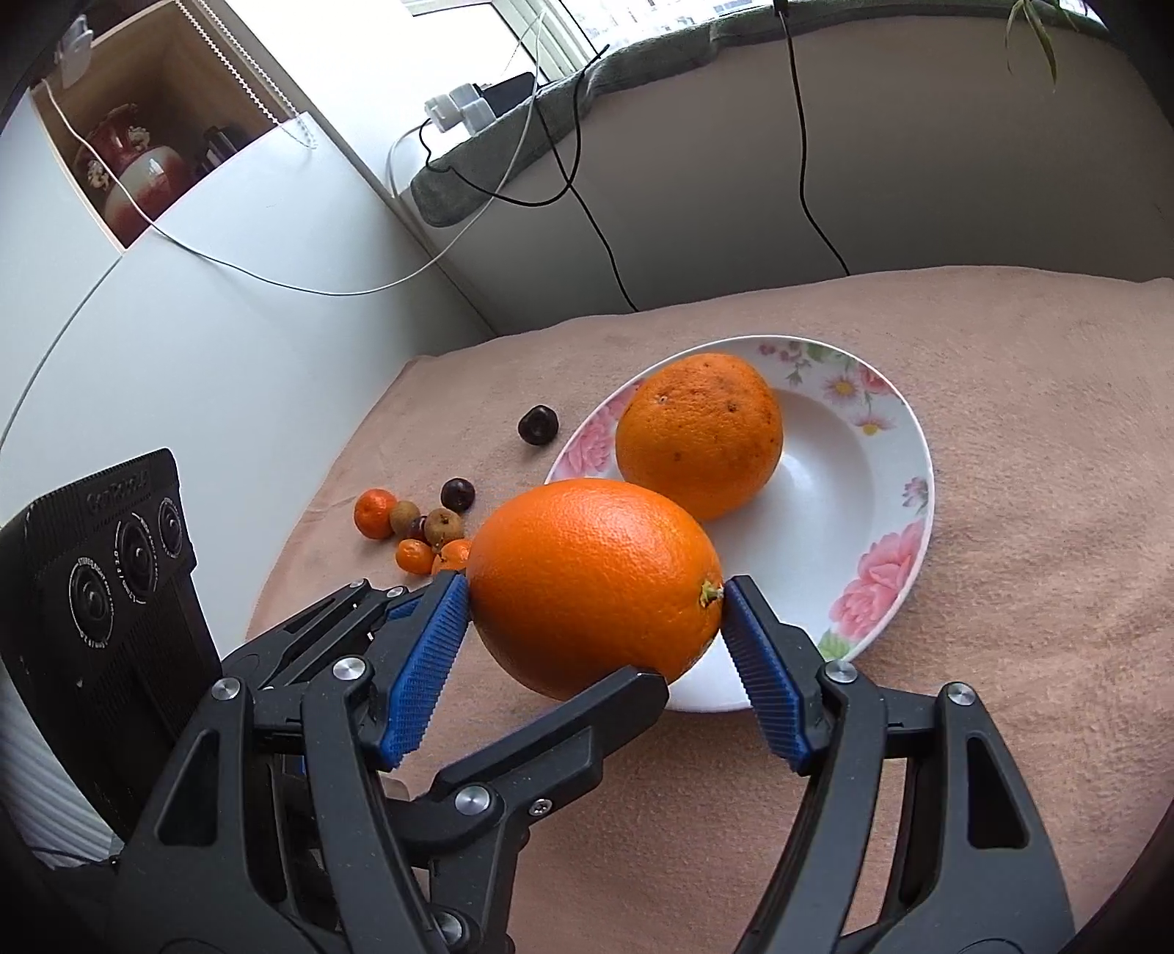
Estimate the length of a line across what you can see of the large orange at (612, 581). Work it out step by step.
Physical span ≈ 6.4 cm
Opposite edges: (472, 605), (719, 564)
Span in the image = √((719 − 472)² + (605 − 564)²) = 250 px
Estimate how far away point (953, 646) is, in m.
0.11
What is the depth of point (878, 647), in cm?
13.1
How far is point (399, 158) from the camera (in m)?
0.49
